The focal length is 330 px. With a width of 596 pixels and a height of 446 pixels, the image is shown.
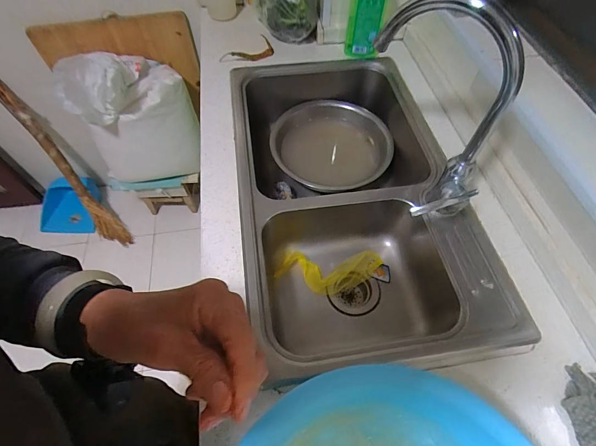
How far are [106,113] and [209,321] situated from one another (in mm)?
1024

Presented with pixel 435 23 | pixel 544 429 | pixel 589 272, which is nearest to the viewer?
pixel 544 429

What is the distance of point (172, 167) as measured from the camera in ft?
4.079

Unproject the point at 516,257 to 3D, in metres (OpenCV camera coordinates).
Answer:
(0.384, 0.061, 0.572)

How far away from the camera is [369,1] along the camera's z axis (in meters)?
0.763

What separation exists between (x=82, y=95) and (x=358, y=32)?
83.5 cm

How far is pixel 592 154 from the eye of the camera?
1.681 ft

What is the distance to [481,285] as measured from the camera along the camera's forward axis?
54.9cm

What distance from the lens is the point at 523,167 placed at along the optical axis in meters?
0.584

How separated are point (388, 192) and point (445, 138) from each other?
0.255m

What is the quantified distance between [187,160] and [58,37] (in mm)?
526

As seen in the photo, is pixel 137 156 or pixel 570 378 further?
pixel 137 156

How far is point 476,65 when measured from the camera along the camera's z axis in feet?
2.255

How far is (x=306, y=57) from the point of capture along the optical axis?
86.8 centimetres

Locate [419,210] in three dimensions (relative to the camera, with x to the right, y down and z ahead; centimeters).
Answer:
(19.3, -2.0, 51.5)

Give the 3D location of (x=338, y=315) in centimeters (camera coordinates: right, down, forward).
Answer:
(8.2, 18.7, 65.9)

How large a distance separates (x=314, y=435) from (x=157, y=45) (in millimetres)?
1217

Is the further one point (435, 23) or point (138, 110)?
point (138, 110)

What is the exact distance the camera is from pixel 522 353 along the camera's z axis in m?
0.489

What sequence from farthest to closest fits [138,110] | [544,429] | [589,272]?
[138,110] > [589,272] > [544,429]

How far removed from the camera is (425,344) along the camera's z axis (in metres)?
0.491

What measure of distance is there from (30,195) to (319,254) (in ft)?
4.760

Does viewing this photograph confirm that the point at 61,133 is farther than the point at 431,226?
Yes
